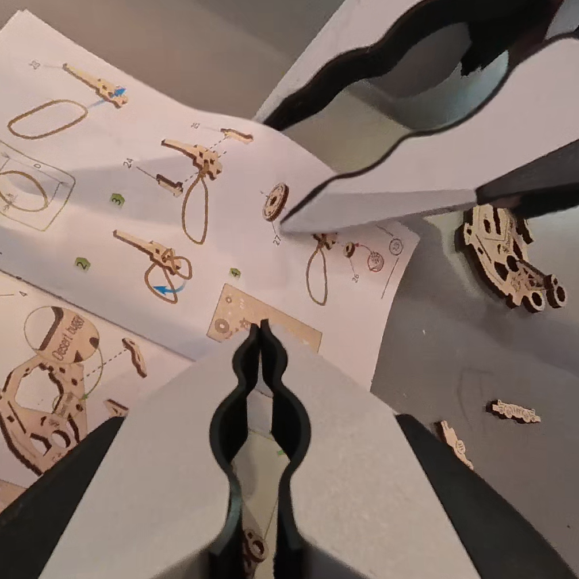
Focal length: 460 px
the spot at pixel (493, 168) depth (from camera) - 0.139 m.
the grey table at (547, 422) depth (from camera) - 0.227 m.
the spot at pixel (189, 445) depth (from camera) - 0.083 m.
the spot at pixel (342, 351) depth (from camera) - 0.179 m.
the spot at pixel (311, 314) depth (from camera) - 0.179 m.
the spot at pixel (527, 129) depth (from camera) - 0.136 m.
